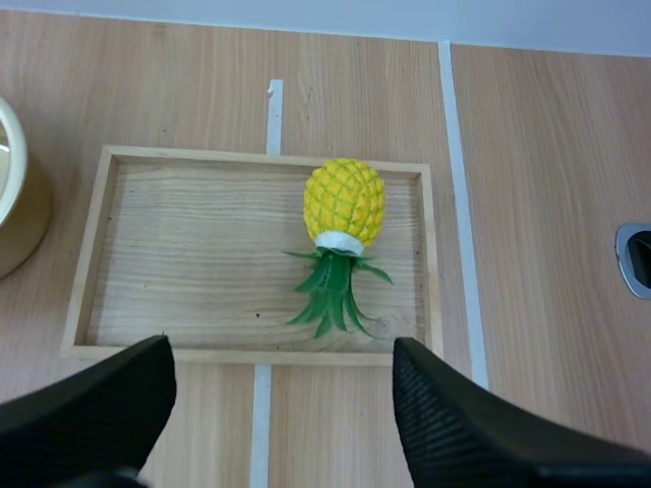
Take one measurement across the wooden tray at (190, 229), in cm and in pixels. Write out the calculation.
Physical span ~ 15.8 cm
Opposite edges: (251, 362), (257, 154)
Span in pixels = sqrt((257 - 251)**2 + (362 - 154)**2) = 208 px
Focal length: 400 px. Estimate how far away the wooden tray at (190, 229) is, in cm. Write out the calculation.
Distance from the camera = focal length * physical span / span in pixels = 400 * 15.8 / 208 = 30.4 cm
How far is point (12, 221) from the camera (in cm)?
25.3
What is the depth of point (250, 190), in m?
0.319
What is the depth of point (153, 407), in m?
0.104
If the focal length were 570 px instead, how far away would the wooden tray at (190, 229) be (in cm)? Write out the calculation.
Distance from the camera = focal length * physical span / span in pixels = 570 * 15.8 / 208 = 43.3 cm
